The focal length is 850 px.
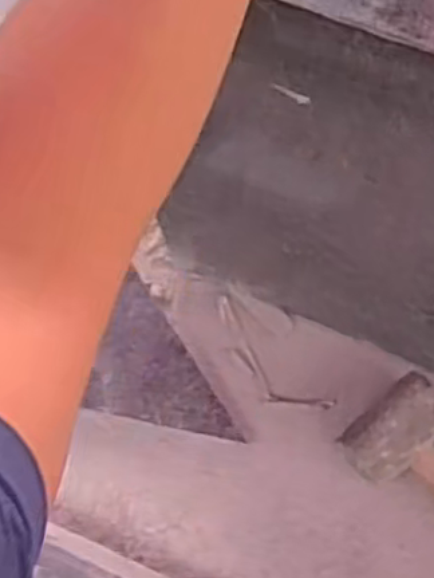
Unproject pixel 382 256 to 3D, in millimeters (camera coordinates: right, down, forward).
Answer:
(125, -24, 637)

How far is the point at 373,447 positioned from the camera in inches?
28.14

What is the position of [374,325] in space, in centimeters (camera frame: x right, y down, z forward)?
(13.9, 3.2, 74.2)

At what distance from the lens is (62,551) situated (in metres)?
0.727

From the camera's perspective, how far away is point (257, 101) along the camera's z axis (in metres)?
0.529

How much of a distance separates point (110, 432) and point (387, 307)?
0.282m

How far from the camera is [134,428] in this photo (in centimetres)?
79.3

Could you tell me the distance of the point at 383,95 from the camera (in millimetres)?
467

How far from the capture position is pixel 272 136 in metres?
0.559

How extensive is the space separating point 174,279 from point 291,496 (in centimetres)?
24.9

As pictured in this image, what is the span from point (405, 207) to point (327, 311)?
22.8cm

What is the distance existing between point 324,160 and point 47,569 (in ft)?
1.381

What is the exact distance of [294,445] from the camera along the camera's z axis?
2.552ft

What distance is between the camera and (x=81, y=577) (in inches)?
28.30

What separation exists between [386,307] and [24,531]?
511 mm

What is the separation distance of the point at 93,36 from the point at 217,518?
56.5 cm

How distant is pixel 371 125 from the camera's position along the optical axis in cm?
49.8

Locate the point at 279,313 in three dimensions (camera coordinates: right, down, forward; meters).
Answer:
(0.061, 0.024, 0.833)
